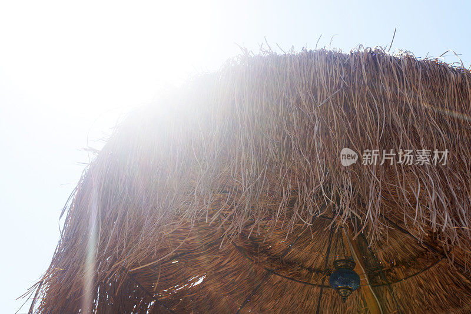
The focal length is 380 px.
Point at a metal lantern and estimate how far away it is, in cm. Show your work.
Pixel: (344, 277)
Edge pixels: (344, 258), (344, 301)
Size in the image = 301 - 258 = 43 px
Physical size ≈ 23.0 cm
Depth = focal length · physical size / size in the image = 380 · 23.0 / 43 = 203.3 cm
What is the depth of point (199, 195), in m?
1.565
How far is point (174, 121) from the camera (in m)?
1.705
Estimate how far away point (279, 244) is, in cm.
241.5
